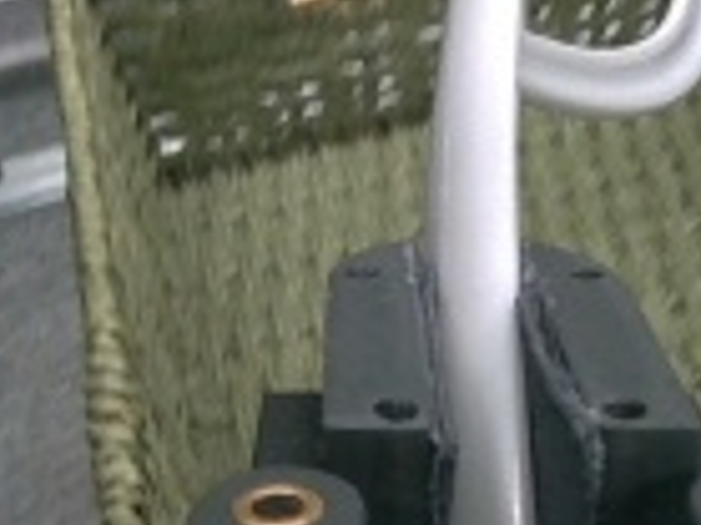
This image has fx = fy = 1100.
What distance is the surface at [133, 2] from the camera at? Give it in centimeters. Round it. 33
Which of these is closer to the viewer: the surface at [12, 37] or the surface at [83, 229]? surface at [83, 229]
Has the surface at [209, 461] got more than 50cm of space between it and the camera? No.
